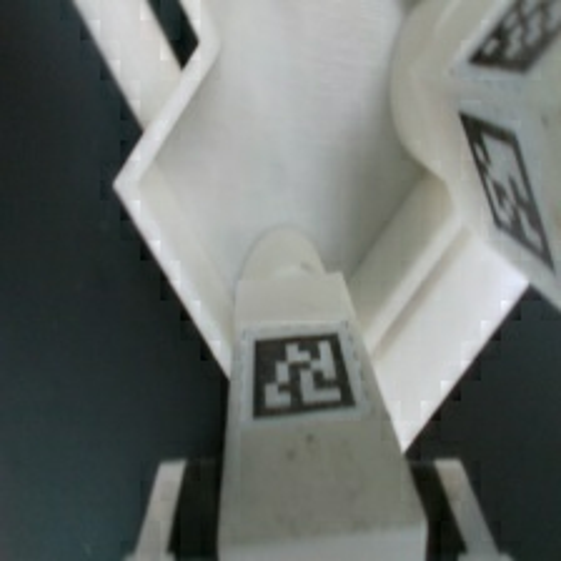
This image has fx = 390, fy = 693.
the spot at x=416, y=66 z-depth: 0.109 m
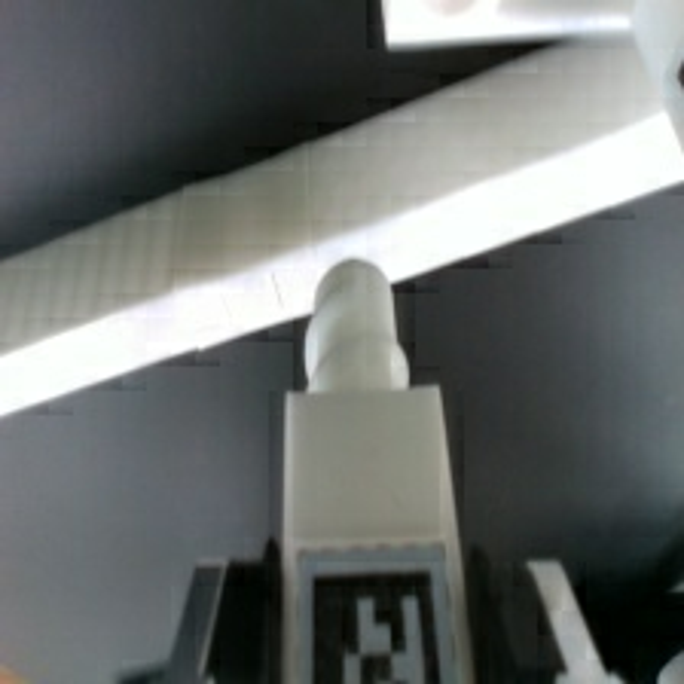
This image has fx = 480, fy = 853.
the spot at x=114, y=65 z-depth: 0.161 m
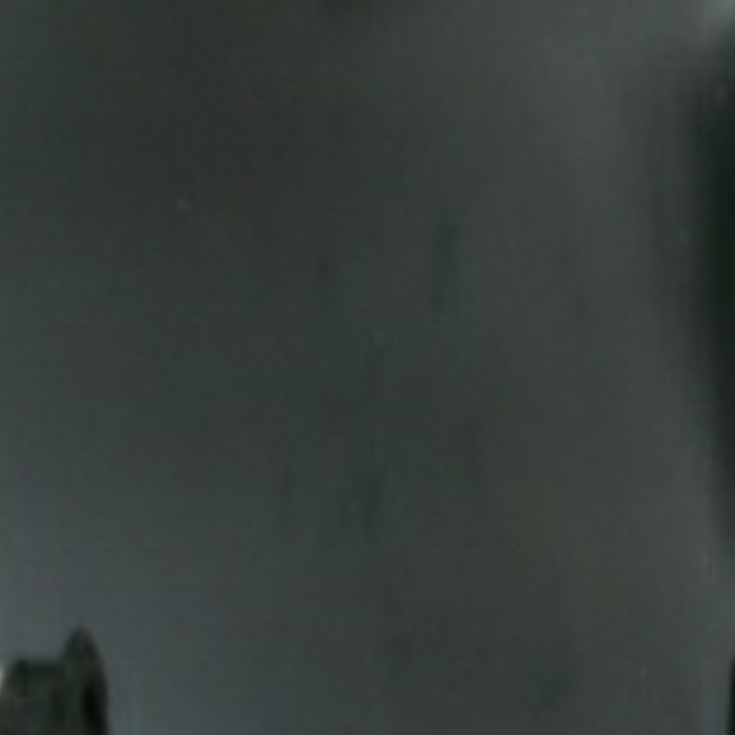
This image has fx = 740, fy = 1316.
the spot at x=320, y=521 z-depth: 0.184 m
